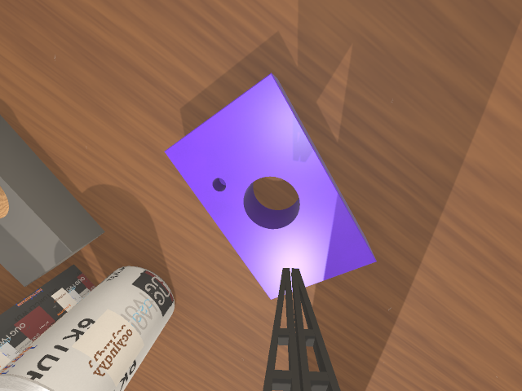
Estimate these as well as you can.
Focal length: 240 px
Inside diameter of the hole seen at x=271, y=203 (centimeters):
3.7
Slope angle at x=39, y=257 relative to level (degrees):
0
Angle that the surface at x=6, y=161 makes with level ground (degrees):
90
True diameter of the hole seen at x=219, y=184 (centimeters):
0.9
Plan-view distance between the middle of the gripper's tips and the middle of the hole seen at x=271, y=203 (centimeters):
1.9
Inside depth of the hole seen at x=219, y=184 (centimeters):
1.3
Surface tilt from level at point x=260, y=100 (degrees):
0
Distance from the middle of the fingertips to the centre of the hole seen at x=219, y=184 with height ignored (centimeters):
5.4
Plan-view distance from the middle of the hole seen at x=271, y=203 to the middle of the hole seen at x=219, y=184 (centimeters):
3.6
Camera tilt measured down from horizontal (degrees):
67
